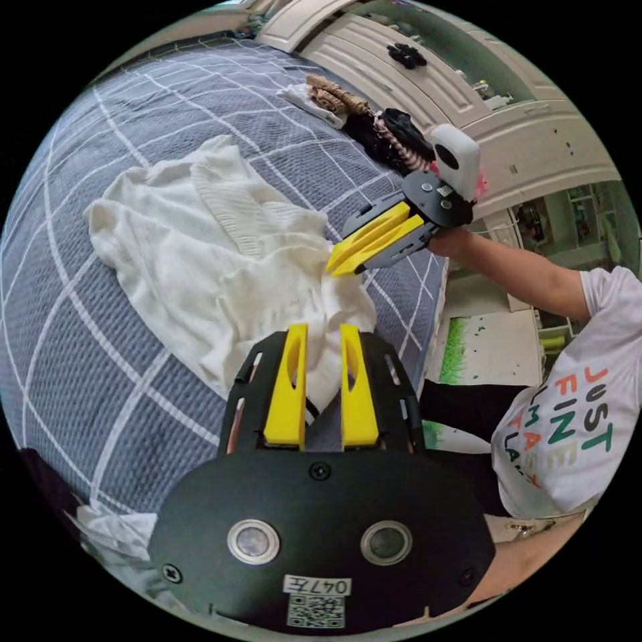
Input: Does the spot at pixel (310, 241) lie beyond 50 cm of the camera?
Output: Nope
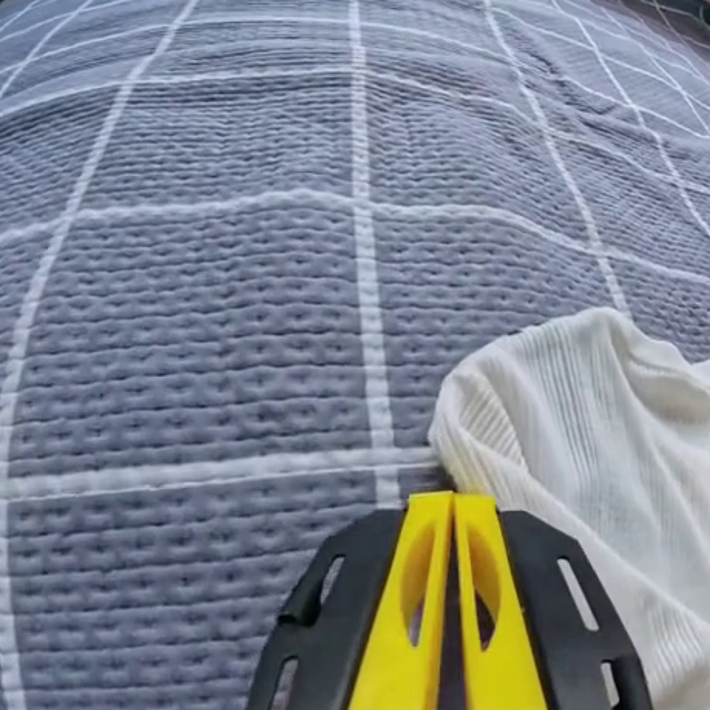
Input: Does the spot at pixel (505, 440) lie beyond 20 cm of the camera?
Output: Nope
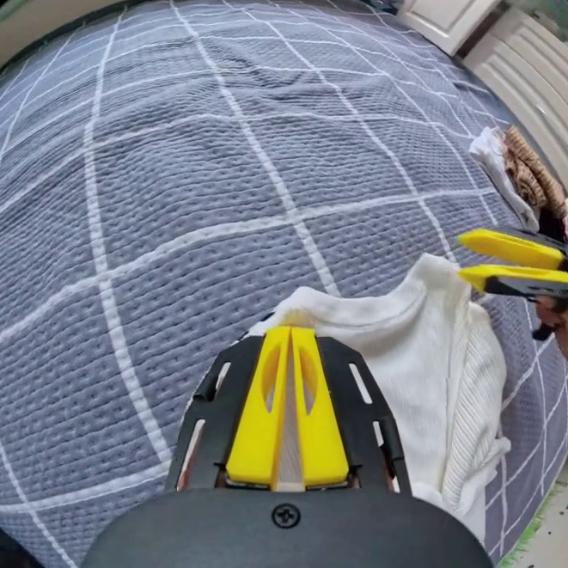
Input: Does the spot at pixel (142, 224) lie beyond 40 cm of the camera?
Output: Nope
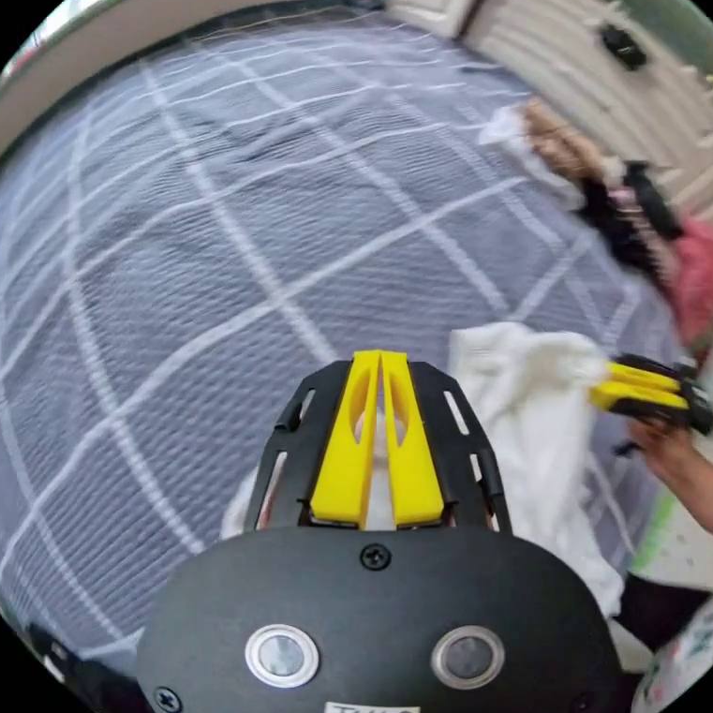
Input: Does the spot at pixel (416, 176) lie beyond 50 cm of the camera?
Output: Nope
